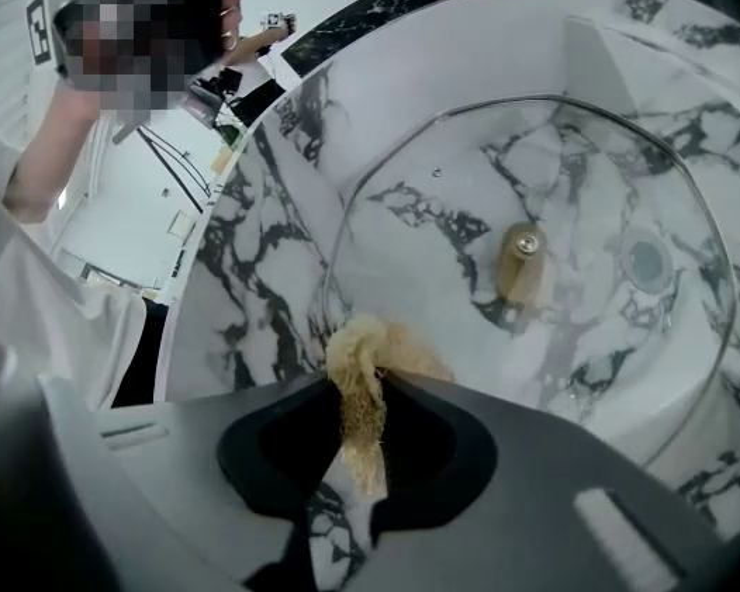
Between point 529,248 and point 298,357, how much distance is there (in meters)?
0.175

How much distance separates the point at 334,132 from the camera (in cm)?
18.1

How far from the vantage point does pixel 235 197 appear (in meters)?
0.115

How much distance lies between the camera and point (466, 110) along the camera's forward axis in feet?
0.518

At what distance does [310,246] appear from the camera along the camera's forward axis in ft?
0.579

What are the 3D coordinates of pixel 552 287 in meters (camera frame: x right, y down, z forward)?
(0.148, -0.003, 0.143)

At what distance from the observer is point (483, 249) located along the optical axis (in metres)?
0.181

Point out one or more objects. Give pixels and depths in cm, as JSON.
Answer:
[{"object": "tan fibre scrubber", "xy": [362, 430], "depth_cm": 10.2}]

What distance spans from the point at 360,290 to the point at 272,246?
109 mm

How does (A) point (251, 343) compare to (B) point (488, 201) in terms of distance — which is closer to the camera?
(A) point (251, 343)

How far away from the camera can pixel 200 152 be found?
240.2 cm

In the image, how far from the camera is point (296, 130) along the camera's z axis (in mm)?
172

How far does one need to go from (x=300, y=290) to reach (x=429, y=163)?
21.8 centimetres

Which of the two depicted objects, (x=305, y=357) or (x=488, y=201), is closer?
(x=305, y=357)

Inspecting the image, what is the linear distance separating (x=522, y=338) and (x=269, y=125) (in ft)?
0.965

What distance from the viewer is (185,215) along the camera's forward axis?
8.289 ft

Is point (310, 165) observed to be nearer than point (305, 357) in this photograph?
No

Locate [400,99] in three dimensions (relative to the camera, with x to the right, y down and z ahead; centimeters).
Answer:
(3.0, -18.7, 15.2)
